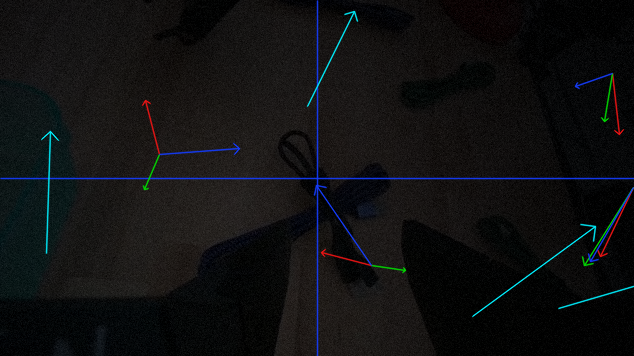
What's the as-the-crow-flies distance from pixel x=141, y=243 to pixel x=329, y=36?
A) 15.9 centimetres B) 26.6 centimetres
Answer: B
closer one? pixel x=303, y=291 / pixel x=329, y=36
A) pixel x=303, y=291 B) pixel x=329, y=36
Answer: A
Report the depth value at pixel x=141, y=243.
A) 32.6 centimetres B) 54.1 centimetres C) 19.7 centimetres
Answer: C
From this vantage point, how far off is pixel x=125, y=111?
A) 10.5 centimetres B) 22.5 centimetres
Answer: B
